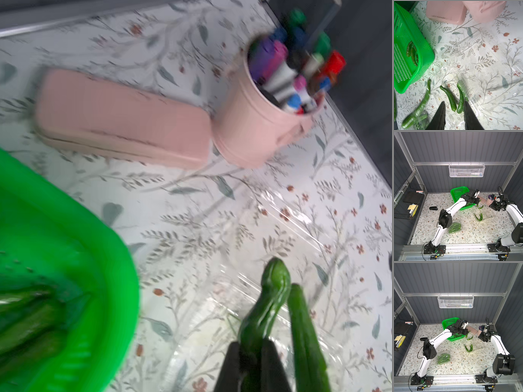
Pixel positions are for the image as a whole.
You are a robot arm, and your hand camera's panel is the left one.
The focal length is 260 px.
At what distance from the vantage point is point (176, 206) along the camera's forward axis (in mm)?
302

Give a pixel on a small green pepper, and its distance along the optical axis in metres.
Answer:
[264,305], 0.099 metres

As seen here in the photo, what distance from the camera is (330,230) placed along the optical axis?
0.341 meters

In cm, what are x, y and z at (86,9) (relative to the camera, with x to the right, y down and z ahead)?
(-13.1, -21.8, 36.7)

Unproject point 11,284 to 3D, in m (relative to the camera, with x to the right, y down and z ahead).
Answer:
(-0.148, 0.069, 0.245)

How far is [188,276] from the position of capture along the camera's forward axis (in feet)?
0.923

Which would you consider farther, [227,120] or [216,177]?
[216,177]

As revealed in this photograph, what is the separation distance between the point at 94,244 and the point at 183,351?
0.148m

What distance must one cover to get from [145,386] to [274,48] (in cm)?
30.4

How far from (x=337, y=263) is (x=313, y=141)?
0.181 meters

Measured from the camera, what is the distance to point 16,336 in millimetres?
218

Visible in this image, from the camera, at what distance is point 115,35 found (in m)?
0.352

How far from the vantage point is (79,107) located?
279 millimetres

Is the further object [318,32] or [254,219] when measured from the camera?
[254,219]

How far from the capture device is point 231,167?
1.096 feet

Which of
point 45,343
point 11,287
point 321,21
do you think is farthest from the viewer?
point 11,287

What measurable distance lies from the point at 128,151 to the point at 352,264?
1.061 feet

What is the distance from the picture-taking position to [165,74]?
0.353 metres
